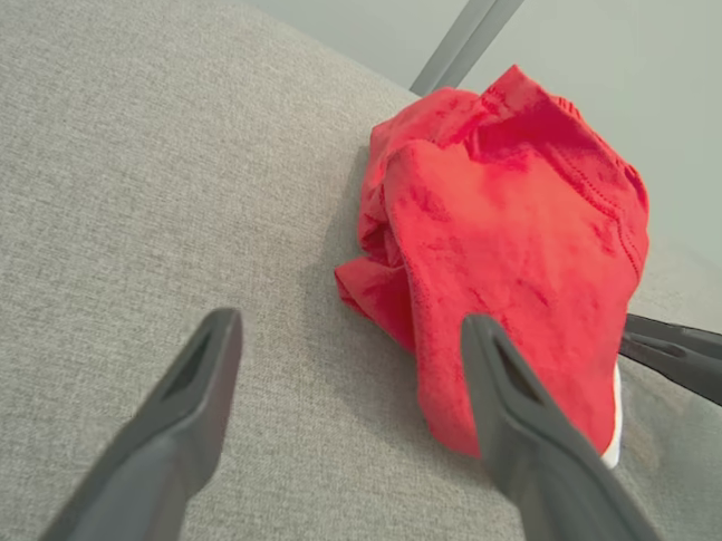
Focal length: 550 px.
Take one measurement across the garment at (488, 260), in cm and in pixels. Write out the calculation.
True span ≈ 10.9 cm
Endpoints: (359, 241), (639, 282)
Span in the image = sqrt((639 - 359)^2 + (282 - 241)^2) = 283 px
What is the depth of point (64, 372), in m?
0.16
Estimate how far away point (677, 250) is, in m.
0.53
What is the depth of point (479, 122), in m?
0.20
